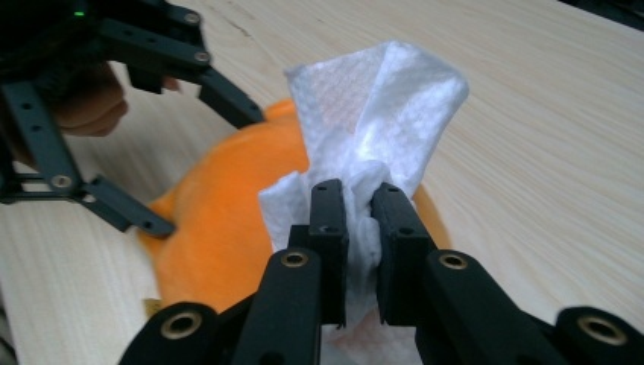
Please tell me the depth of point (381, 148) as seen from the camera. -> about 117 millimeters
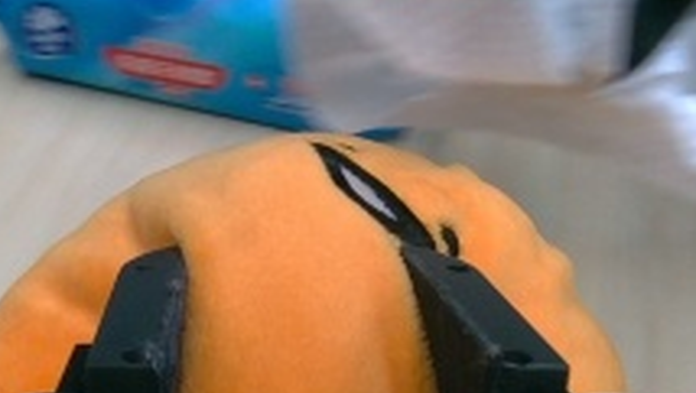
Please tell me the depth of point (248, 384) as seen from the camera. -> about 87 millimeters
